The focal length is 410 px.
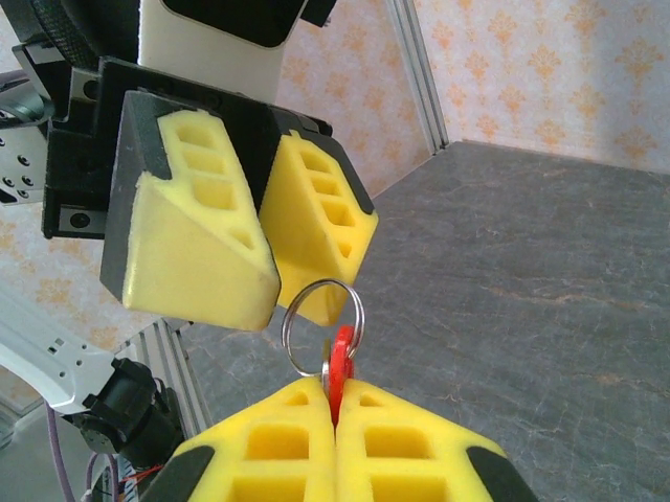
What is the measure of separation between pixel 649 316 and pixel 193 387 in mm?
592

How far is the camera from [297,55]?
764 millimetres

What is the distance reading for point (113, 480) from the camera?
50.4cm

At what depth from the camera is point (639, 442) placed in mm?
342

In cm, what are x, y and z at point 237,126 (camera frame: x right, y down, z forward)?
(-3.7, -4.4, 14.7)

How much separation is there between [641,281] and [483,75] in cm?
48.5

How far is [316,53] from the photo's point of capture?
30.68 inches

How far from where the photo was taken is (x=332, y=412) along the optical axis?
0.252 ft

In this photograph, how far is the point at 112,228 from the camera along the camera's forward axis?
11.2 cm

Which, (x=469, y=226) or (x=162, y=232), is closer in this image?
(x=162, y=232)

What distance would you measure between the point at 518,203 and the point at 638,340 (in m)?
0.297

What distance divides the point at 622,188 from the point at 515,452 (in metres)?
0.429

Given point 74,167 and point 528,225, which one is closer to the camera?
point 74,167

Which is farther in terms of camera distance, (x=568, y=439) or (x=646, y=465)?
(x=568, y=439)

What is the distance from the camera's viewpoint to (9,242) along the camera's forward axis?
0.639m

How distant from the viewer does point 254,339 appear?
0.642 meters

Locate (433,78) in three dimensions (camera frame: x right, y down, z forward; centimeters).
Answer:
(20.7, -36.8, 88.8)

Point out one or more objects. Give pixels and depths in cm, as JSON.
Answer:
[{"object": "keys", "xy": [331, 365], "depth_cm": 8.8}]
